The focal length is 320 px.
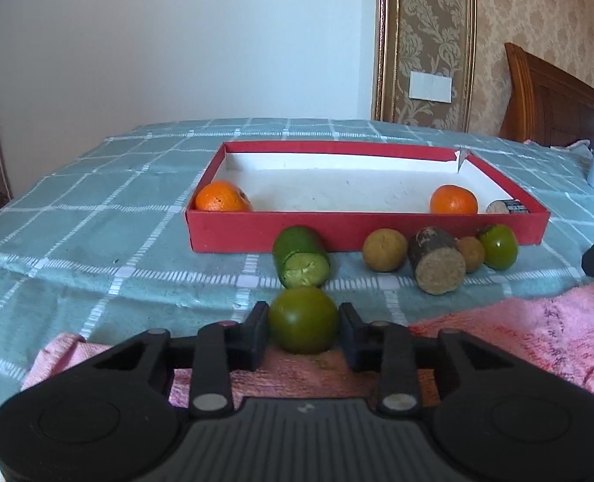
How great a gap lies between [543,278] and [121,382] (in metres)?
0.268

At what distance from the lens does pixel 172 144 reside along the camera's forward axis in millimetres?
500

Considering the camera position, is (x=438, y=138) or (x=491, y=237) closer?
(x=491, y=237)

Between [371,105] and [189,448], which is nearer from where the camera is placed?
[189,448]

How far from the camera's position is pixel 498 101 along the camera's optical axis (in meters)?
1.029

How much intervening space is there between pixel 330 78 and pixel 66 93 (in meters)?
0.805

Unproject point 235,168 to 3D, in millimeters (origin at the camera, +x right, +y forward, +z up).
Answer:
(-73, 370, 85)

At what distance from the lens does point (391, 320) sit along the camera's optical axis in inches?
6.86

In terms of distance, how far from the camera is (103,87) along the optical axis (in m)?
0.728

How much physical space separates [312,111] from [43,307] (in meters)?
0.909

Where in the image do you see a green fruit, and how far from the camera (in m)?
(303, 324), 0.133 m

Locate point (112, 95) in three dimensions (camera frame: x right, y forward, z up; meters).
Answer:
(-0.533, 0.750, 0.411)

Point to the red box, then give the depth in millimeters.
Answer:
(358,232), 218 millimeters

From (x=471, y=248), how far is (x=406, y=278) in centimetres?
5.3

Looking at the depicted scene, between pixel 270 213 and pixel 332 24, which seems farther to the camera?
pixel 332 24

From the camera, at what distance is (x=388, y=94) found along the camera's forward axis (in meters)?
0.864

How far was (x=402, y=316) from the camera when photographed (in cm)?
17.6

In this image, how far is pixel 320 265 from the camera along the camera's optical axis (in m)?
0.187

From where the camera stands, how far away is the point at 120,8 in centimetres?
62.9
